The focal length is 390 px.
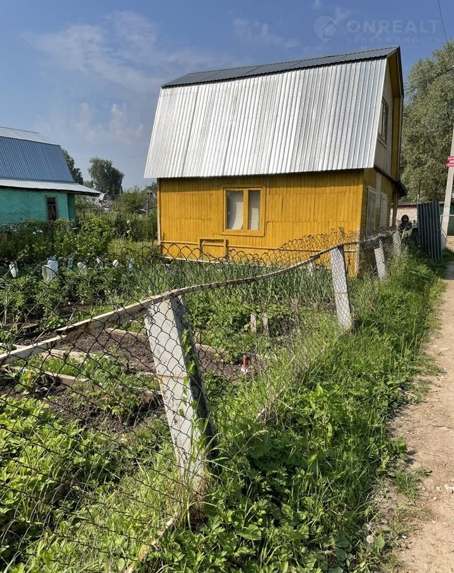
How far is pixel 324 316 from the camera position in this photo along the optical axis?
4.64m

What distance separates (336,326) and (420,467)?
1.93m

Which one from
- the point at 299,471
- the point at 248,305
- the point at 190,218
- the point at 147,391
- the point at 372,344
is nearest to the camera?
the point at 299,471

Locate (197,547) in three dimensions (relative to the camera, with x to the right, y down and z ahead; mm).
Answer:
(-134, 1193, 1764)

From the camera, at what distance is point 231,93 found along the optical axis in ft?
39.8

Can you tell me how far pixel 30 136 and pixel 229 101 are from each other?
2041cm

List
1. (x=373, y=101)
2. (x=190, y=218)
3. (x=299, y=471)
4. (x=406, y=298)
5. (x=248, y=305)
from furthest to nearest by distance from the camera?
(x=190, y=218)
(x=373, y=101)
(x=406, y=298)
(x=248, y=305)
(x=299, y=471)

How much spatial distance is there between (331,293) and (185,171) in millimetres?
8306

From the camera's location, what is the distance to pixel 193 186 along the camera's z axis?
12484 millimetres

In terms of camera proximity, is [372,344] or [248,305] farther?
[248,305]

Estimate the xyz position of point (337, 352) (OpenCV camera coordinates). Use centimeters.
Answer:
(114, 69, 401)

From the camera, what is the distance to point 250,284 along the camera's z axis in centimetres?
552

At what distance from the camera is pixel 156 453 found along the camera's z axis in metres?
2.31

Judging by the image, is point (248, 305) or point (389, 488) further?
point (248, 305)

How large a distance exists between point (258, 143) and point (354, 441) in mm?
10193

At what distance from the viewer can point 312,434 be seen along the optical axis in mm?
2727

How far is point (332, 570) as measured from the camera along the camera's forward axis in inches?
77.5

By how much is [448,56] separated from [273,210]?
2943 cm

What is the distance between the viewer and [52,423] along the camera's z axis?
2795 mm

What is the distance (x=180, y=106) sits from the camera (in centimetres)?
1290

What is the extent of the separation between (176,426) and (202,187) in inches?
436

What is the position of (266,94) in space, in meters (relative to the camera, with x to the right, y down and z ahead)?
(1.19, -5.81, 11.65)

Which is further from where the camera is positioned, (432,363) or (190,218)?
(190,218)
